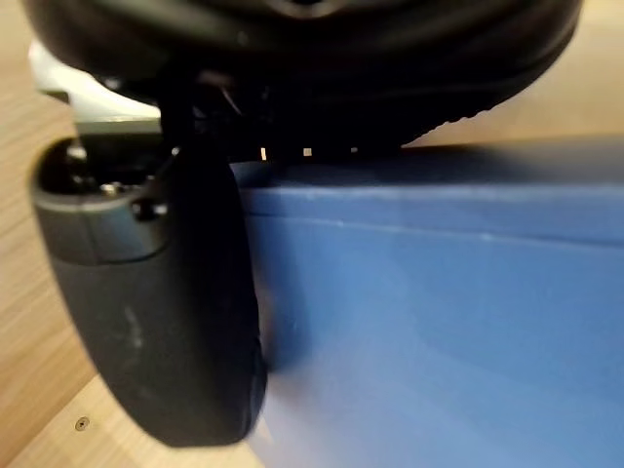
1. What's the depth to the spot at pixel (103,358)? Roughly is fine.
0.06 metres
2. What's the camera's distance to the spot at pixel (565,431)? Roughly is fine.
0.06 metres
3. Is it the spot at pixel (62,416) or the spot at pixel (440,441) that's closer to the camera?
The spot at pixel (440,441)
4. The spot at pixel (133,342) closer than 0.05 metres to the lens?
No
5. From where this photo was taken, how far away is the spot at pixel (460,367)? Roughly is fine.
0.07 metres
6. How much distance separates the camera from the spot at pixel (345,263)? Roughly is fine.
0.07 metres
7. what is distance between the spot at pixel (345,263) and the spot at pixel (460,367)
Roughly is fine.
0.04 metres
